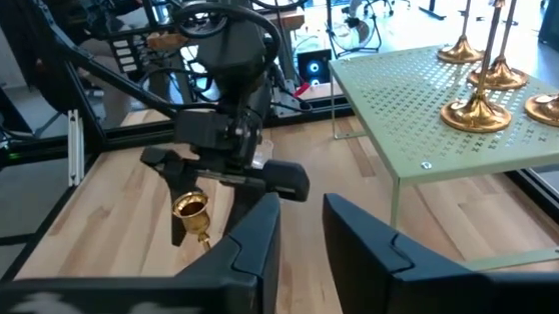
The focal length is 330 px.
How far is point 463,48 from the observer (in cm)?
47.8

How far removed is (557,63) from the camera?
107.55 inches

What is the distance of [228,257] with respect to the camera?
6.4cm

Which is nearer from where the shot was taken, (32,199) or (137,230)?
(137,230)

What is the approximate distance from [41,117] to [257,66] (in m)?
3.432

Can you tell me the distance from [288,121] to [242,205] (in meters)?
0.391

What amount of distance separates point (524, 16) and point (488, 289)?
4.529 metres

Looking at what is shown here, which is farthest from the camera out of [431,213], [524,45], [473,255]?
[524,45]

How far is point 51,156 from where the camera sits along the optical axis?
0.712 m

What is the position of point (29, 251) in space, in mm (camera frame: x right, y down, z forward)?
(-376, 142, 482)

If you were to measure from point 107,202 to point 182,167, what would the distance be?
297 mm

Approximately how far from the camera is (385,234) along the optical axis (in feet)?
0.247

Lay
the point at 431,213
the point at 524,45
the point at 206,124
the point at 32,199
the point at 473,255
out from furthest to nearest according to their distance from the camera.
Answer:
the point at 524,45 > the point at 32,199 > the point at 431,213 > the point at 473,255 > the point at 206,124

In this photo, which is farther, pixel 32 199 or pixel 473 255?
pixel 32 199

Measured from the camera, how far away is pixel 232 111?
0.330 m

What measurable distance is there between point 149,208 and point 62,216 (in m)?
0.155

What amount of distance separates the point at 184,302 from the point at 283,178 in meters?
0.280

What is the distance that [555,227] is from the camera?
0.402 meters

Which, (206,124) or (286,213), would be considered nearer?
(206,124)

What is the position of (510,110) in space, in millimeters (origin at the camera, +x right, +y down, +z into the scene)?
(253, -51, 356)

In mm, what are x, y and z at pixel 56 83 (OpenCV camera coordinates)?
(-438, -145, 630)

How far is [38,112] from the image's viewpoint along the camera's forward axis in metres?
3.066

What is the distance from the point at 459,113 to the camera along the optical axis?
34.8 centimetres
